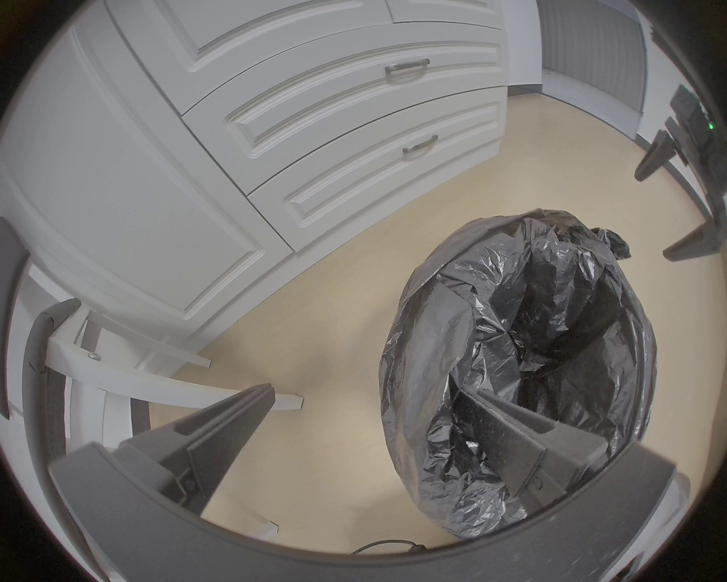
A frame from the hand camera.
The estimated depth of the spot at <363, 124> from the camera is 12.5 inches.
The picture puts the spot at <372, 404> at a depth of 13.4 inches.
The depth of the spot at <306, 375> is 15.9 inches.
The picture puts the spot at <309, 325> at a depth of 18.2 inches.
